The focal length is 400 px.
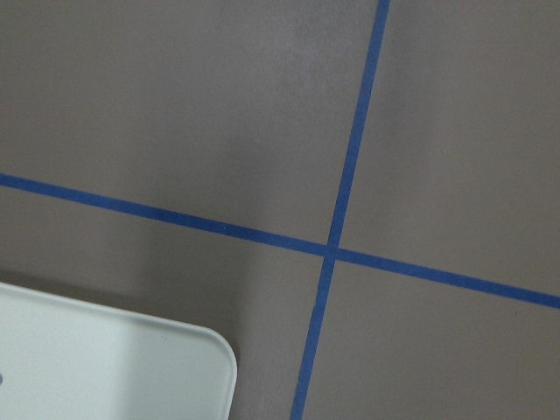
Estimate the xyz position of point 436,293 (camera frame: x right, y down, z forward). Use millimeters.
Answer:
(132, 72, 342)

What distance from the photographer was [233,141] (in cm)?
34.5

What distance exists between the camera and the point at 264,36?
13.73 inches

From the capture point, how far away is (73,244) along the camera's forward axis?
340 mm

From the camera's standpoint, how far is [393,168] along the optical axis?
0.346 metres

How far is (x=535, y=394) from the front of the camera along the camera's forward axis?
0.340 meters

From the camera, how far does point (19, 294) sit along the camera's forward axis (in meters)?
0.333

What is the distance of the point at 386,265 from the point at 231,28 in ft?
0.798

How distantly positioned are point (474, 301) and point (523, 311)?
43 millimetres

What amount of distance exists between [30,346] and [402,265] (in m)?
0.318

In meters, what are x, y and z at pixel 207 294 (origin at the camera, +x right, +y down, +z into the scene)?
(-0.061, 0.072, 0.339)

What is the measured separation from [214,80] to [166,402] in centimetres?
27.4

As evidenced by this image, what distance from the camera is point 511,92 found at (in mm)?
349

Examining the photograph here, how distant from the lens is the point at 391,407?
338 mm

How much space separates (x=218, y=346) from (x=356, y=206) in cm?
16.4

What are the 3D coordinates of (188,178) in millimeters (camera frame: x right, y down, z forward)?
(-78, -25, 343)

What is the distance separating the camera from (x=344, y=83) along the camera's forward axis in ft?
1.143

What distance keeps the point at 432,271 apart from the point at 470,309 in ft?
0.147
